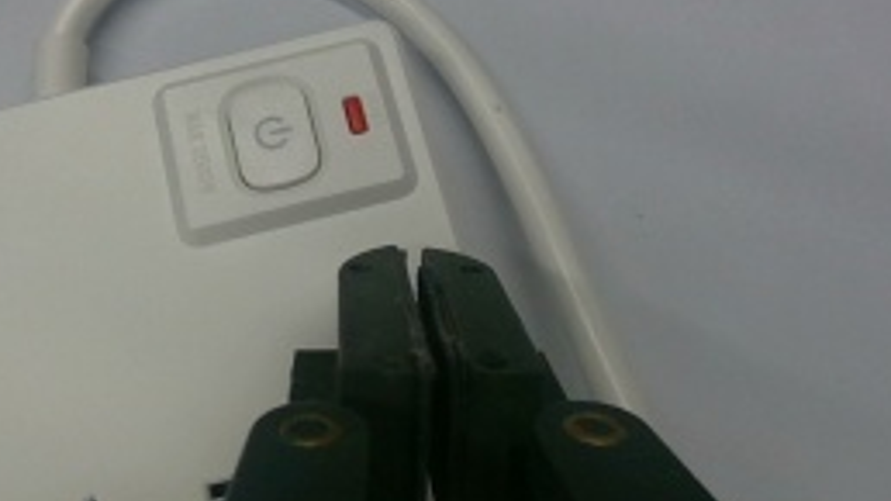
1. Measured horizontally, which side edge of the photo is a longer distance from the power strip: left or right?
Right.
2. If you rotated this photo by 180 degrees, would the power strip be the higher of the two, compared with the switch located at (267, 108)?
Yes.
3. Suppose the image is a map with north at the top. Is the power strip north of the switch?
No.
4. If you cut the picture in two and binned the half without the power strip, which half, left or right, did you bin?
Right.
5. When packing a bag, which of the switch or the power strip is the bulkier item to fit in?
The power strip.
